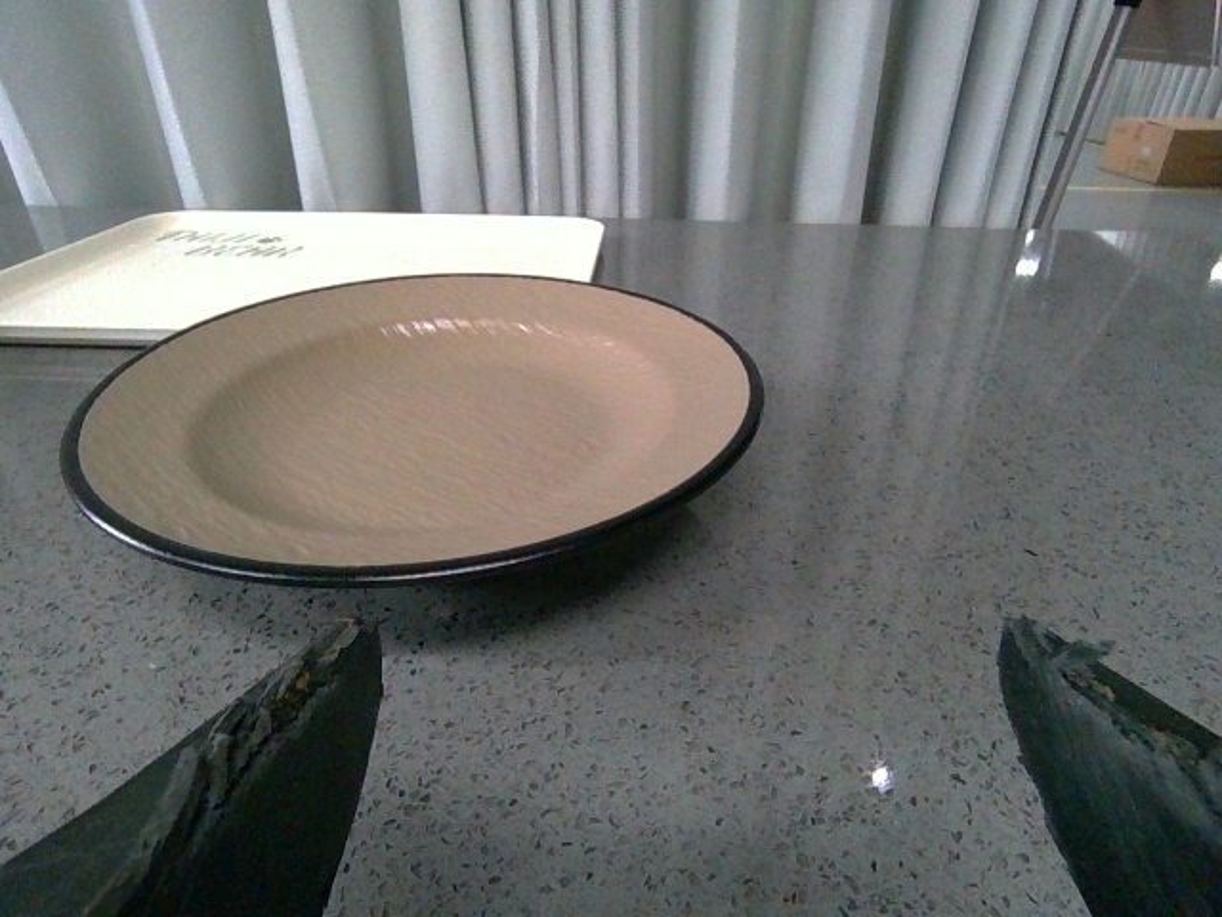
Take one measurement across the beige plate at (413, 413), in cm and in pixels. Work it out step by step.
Physical size ~ 20.9 cm
Edges: (62, 466), (763, 390)
Size in the image = sqrt((763 - 62)**2 + (466 - 390)**2) = 705 px
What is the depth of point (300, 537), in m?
0.203
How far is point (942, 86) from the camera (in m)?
0.619
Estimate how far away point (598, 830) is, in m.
0.167
